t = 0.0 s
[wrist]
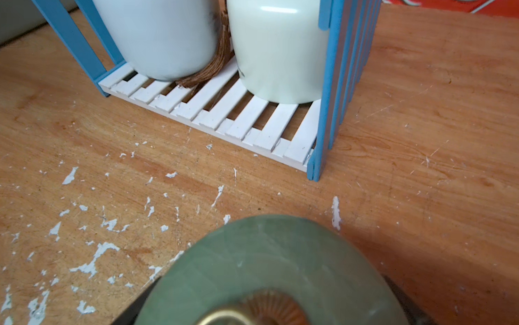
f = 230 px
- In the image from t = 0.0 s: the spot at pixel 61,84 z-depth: 34 cm
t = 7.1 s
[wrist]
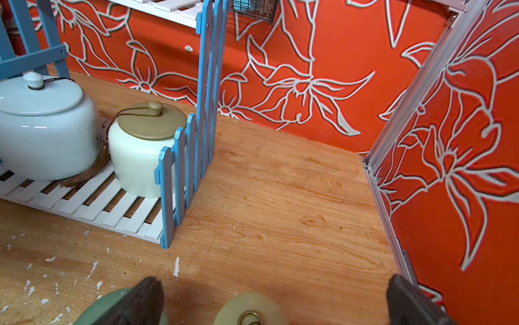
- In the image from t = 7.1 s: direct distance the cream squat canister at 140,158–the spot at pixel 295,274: 29 cm
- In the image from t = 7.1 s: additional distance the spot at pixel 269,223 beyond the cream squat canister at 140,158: 8 cm
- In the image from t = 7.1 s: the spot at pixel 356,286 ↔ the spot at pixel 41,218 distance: 49 cm
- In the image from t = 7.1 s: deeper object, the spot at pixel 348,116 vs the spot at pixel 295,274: The spot at pixel 348,116
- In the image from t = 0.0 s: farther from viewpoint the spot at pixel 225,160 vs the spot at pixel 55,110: The spot at pixel 55,110
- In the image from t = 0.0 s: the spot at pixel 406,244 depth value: 17 cm
